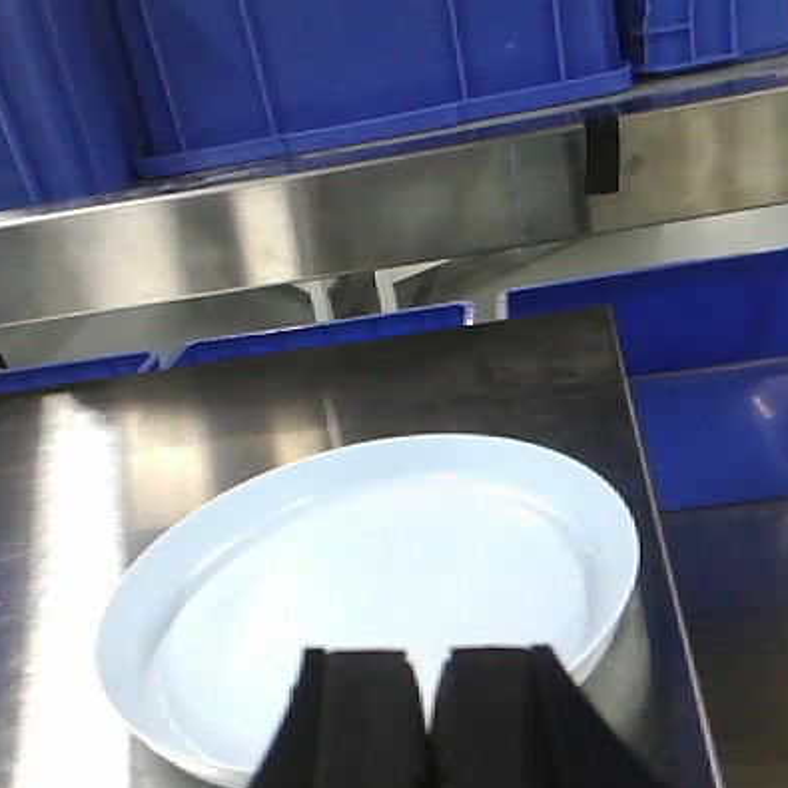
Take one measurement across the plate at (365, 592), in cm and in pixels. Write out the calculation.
Physical size ≈ 18.3 cm
Edge pixels: (100, 677), (626, 510)
Apparent size = √((626 − 100)² + (677 − 510)²) = 552 px
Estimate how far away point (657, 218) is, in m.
0.530
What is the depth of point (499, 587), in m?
0.343
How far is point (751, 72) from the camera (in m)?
0.546
